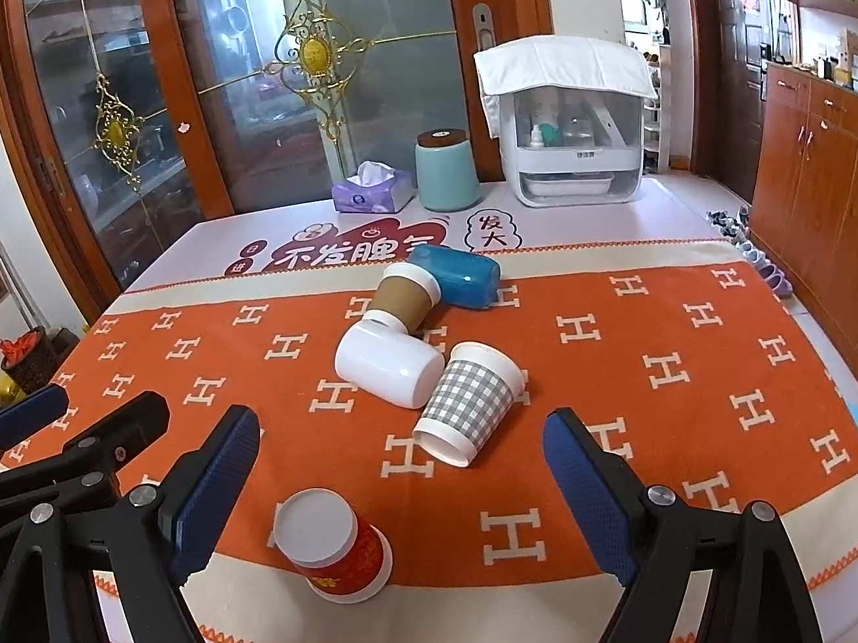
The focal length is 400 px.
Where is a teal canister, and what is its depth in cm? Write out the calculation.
Location: (447, 173)
Opposite edges: (415, 176), (474, 165)
Size in the image = √((474 − 415)² + (176 − 165)²) = 60 px
Physical size ≈ 11.2 cm
Distance from the camera = focal length × physical size / size in the image = 400 × 11.2 / 60 = 74.7 cm
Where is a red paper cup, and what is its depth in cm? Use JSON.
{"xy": [334, 545], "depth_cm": 21.2}
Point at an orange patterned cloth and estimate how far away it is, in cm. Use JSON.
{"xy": [677, 382], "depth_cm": 33.9}
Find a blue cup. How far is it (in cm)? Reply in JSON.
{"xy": [459, 270], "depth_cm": 47.4}
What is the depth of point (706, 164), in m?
2.574
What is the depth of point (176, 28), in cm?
65.9
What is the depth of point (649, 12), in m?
2.098
